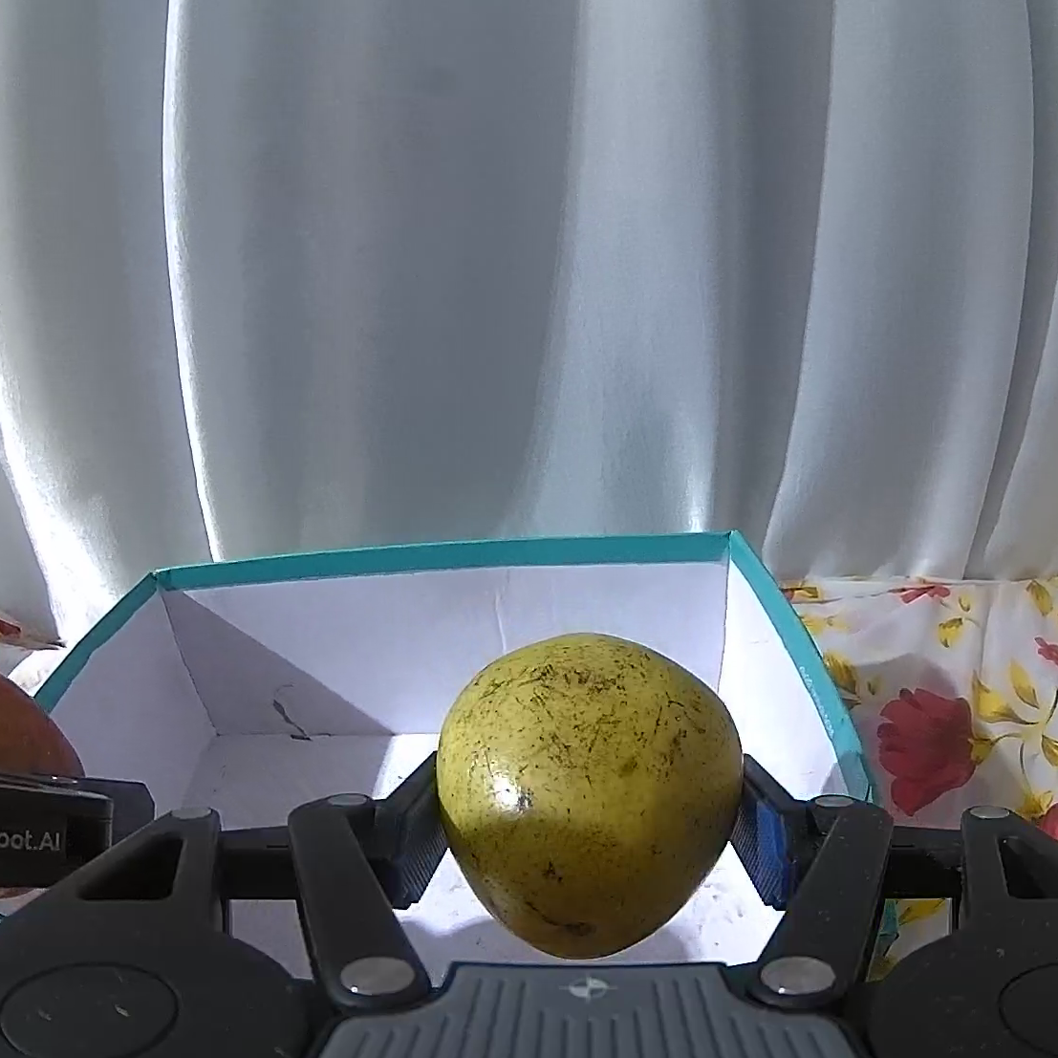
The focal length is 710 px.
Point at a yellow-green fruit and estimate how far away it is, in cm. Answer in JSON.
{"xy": [589, 785], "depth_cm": 10.2}
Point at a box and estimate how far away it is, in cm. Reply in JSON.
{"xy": [786, 678], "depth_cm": 24.6}
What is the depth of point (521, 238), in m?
0.330
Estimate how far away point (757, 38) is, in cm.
26.9
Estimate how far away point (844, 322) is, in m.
0.351
